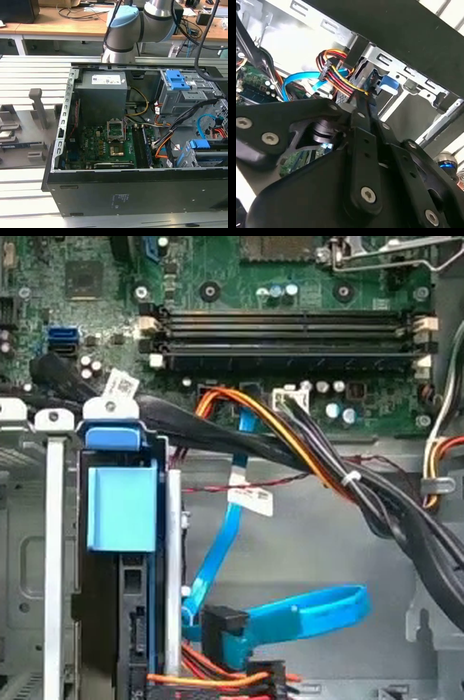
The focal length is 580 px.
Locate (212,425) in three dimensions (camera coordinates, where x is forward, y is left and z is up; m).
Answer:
(0.259, 0.009, 0.019)

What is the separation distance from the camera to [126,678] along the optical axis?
177mm

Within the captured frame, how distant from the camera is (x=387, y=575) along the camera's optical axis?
0.349 metres

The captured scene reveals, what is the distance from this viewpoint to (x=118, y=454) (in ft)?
0.592

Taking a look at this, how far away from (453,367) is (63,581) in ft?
0.834

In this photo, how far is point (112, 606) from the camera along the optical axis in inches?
7.01

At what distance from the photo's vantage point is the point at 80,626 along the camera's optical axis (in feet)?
0.578

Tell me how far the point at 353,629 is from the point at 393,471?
0.094 m

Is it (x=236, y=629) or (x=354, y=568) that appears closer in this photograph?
(x=236, y=629)

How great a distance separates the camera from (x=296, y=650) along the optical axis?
338 mm

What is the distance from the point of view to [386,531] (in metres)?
0.274

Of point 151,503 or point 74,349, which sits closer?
point 151,503

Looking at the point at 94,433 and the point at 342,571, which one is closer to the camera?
the point at 94,433

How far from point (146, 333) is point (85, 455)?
5.86 inches

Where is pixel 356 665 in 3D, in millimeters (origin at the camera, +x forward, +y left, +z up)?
(342, -71, -115)

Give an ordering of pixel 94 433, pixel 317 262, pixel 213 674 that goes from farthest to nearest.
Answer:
pixel 317 262 → pixel 213 674 → pixel 94 433

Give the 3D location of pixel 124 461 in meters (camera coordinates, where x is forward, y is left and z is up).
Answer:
(0.182, 0.035, 0.002)

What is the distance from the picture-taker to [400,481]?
1.117 feet

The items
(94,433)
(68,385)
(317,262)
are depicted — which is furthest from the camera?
(317,262)

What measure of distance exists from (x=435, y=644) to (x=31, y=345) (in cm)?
26.1

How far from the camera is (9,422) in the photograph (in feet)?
0.578

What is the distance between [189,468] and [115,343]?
8.2 centimetres

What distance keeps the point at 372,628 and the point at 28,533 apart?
20.7cm
